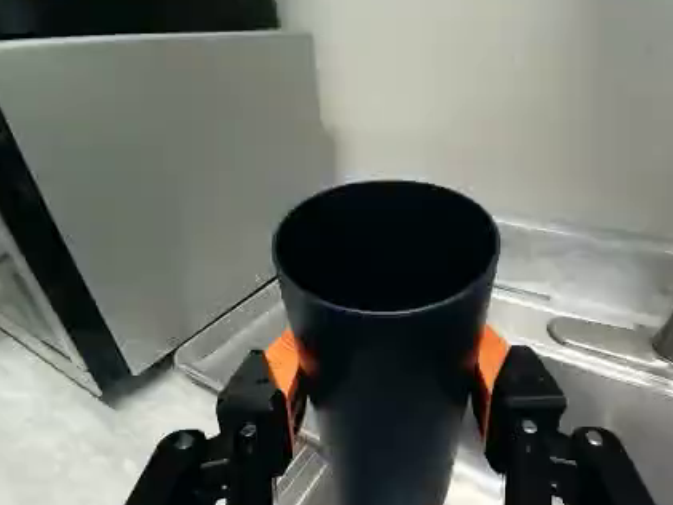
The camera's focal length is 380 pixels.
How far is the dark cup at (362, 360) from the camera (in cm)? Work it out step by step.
Actual size ≈ 13.1 cm
Edge pixels: (338, 485), (399, 181)
Size in the image = √((399 - 338)² + (485 - 181)²) = 310 px
Depth = focal length × actual size / size in the image = 380 × 13.1 / 310 = 16.1 cm
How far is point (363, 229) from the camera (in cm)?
17.0
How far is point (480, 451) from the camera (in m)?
0.50
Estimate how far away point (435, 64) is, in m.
0.49
